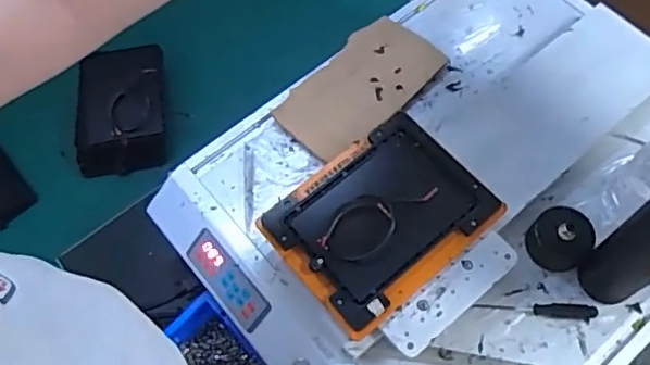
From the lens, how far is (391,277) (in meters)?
0.569

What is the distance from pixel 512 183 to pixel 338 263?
215mm

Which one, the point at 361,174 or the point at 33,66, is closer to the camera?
the point at 33,66

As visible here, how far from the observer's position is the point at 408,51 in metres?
0.748

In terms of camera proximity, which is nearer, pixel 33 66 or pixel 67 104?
pixel 33 66

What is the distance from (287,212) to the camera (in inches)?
23.93

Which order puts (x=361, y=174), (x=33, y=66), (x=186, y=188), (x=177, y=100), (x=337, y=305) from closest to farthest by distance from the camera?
1. (x=33, y=66)
2. (x=337, y=305)
3. (x=361, y=174)
4. (x=186, y=188)
5. (x=177, y=100)

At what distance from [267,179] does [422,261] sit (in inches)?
8.02

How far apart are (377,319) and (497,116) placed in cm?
28.9

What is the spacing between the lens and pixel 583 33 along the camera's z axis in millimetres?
736

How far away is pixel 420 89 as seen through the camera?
725mm

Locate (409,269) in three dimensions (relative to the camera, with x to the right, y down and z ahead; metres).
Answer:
(0.079, 0.082, 0.574)

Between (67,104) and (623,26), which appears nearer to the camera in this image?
(623,26)

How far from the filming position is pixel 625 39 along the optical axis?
71.8 cm

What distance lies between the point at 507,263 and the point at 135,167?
0.559 meters

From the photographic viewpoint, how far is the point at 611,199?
0.665m

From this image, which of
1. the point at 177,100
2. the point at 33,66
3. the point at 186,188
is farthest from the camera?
the point at 177,100

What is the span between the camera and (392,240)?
58.4cm

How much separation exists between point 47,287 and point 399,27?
1.791 feet

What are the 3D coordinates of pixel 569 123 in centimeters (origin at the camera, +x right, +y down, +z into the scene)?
(27.0, -6.6, 67.5)

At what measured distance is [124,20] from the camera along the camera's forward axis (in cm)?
38.5

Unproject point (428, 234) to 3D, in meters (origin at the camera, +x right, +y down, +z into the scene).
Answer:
(0.100, 0.050, 0.588)

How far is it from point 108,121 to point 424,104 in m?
0.461
